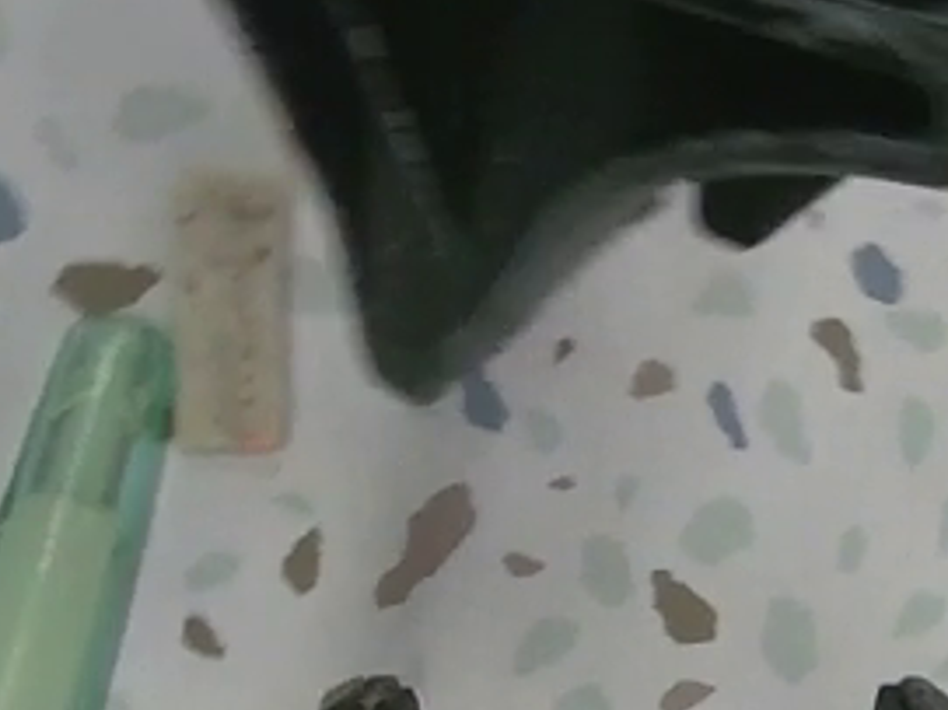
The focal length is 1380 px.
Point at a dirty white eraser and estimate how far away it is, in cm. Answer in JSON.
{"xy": [229, 215], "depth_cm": 27.0}
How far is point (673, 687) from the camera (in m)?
0.313
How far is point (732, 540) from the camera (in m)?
0.320
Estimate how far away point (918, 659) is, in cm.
33.6
